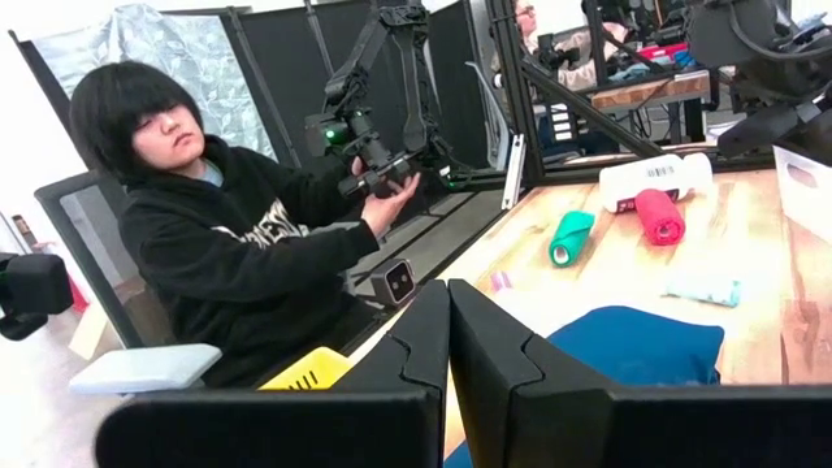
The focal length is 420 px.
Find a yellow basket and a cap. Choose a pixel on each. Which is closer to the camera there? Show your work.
Yellow basket: pixel (313, 375), depth ≈ 37.0 cm
Cap: pixel (697, 161), depth ≈ 57.7 cm
Comparison: 37.0 < 57.7
Closer: yellow basket
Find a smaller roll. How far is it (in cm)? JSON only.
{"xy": [663, 221], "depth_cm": 50.2}
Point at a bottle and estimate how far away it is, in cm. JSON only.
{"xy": [666, 173], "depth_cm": 58.3}
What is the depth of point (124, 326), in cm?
82.4
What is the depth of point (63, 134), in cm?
190.9
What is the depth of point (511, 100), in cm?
77.4
